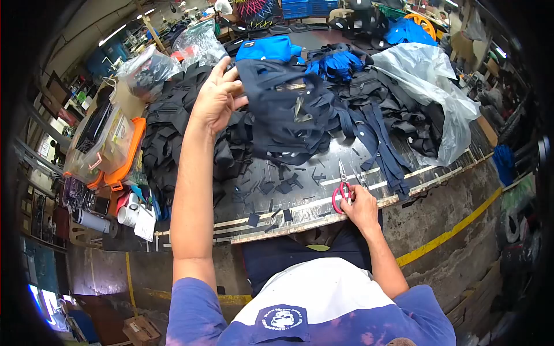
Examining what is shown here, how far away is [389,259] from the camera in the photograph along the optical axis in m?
0.36

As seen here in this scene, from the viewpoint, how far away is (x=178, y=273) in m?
0.26

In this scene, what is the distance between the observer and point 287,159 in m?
0.49

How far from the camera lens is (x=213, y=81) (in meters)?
0.27

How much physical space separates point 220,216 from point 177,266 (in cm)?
30.5

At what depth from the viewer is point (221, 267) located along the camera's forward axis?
1.19 meters

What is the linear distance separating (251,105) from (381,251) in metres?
0.47

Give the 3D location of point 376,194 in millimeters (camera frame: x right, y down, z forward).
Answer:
(321, 45, 528)

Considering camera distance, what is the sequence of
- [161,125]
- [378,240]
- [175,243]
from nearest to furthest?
[175,243] → [378,240] → [161,125]

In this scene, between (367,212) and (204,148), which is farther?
(367,212)

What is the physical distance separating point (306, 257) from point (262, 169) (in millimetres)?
346

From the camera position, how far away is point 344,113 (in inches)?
23.22

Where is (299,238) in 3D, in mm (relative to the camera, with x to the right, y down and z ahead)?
(130, 389, 1143)

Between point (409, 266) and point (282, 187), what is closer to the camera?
point (282, 187)

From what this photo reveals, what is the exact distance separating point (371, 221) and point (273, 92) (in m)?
0.40

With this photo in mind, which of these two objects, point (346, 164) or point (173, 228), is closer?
point (173, 228)

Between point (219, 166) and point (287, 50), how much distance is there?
1.956ft

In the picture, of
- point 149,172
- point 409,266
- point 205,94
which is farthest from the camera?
point 409,266

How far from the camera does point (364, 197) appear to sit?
1.461 ft

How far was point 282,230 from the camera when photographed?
0.53 m

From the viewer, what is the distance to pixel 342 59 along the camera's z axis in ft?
2.11

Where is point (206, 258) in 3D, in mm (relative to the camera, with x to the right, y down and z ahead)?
(-149, 159, 314)

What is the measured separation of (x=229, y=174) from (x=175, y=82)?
19.91 inches
